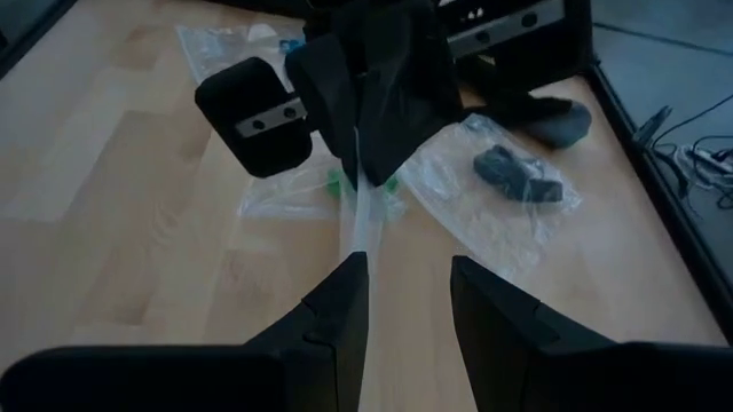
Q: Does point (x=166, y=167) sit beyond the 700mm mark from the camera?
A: No
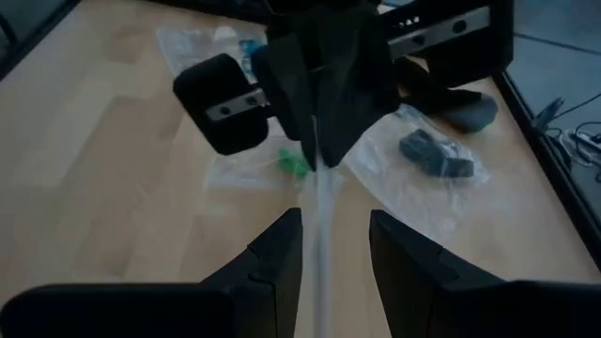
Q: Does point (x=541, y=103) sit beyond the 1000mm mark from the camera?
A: Yes
